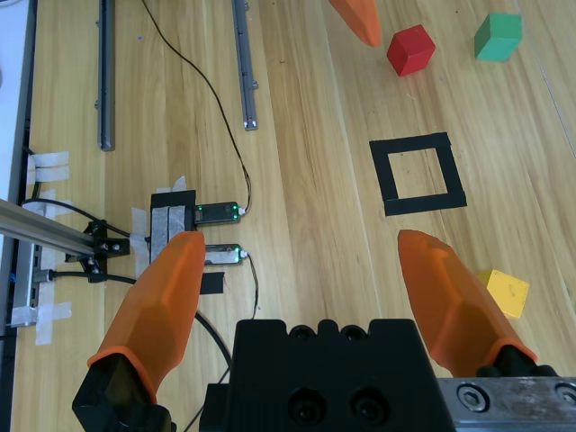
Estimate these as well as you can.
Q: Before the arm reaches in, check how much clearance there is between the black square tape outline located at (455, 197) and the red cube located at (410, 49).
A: Approximately 0.08 m
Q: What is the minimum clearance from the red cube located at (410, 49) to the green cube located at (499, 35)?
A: Approximately 0.07 m
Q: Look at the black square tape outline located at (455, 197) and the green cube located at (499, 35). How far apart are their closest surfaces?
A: Approximately 0.12 m
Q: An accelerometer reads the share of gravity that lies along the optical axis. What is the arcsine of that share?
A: Approximately 74°
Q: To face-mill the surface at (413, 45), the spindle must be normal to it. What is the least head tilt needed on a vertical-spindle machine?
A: Approximately 2°
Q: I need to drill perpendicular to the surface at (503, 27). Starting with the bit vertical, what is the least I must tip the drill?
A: Approximately 1°
